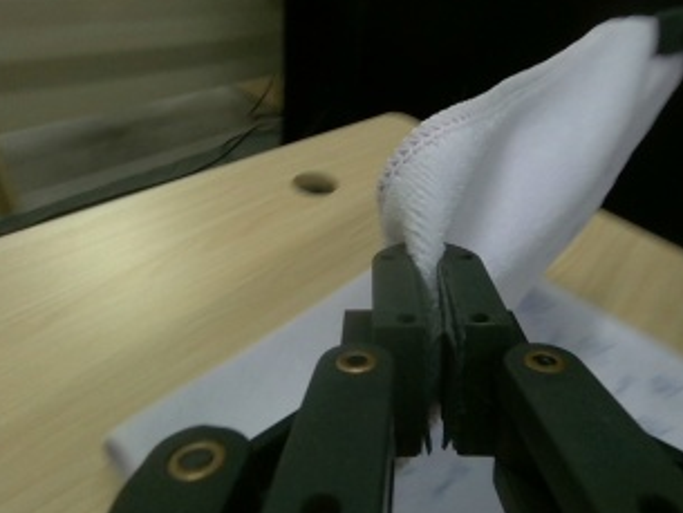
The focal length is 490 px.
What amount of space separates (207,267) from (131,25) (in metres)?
1.337

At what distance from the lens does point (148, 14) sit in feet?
4.838

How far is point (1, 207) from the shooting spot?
1429 millimetres

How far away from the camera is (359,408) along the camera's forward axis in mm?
62

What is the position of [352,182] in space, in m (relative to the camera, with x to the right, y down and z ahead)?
(0.014, -0.085, 0.558)

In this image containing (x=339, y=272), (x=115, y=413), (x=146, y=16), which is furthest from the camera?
(x=146, y=16)

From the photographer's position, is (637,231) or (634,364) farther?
(637,231)

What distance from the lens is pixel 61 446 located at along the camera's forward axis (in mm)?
288

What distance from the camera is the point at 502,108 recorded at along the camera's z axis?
16.6cm

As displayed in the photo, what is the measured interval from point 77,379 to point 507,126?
0.991ft

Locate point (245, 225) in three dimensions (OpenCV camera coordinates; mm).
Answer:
(-90, -30, 471)

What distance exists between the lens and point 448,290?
3.55 inches

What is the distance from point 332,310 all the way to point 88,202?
1406mm

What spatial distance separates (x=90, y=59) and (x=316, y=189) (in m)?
1.213

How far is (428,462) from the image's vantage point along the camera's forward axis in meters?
0.299

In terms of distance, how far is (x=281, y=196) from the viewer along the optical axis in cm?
51.7

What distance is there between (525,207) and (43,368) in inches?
12.46

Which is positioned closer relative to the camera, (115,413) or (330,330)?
(115,413)

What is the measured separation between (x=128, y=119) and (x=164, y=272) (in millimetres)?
1790

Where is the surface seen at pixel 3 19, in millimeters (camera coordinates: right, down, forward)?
(-809, -571, 1218)

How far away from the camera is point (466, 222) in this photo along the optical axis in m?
0.143

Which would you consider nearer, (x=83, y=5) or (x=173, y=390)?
(x=173, y=390)

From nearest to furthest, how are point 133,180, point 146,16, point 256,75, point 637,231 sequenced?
point 637,231 → point 146,16 → point 133,180 → point 256,75
